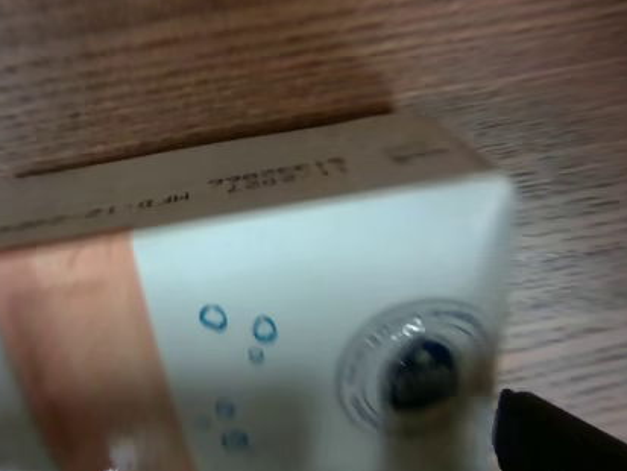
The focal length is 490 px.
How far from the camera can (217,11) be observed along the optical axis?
0.267 feet

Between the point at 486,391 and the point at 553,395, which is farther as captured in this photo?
the point at 553,395

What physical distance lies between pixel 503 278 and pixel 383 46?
4.8 cm

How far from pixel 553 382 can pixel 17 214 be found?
0.13 m

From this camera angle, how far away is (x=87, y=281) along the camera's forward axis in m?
0.06

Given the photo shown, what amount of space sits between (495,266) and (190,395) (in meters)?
0.04

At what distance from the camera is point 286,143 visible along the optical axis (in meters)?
0.08

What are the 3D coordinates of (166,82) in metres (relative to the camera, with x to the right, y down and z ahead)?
(-0.026, -0.027, 0.085)

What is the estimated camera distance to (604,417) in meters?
0.14

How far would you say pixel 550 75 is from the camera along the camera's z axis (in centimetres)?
9.6

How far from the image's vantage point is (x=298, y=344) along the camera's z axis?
0.06m

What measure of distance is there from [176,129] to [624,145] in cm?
9.0

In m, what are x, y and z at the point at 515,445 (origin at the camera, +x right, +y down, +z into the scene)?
(0.037, 0.038, 0.093)

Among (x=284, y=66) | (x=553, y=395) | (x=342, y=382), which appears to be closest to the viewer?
(x=342, y=382)

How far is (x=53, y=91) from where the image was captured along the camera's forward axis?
0.271ft

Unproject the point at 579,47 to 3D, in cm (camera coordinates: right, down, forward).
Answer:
(4.9, -3.5, 9.4)

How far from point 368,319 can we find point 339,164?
0.85 inches

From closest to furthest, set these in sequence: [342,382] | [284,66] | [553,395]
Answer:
[342,382] < [284,66] < [553,395]

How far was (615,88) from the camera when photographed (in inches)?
3.88

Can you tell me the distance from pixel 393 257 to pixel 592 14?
67mm

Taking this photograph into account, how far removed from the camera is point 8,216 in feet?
0.22

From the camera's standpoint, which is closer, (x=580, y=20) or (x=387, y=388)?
(x=387, y=388)

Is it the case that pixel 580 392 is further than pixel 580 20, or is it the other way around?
pixel 580 392
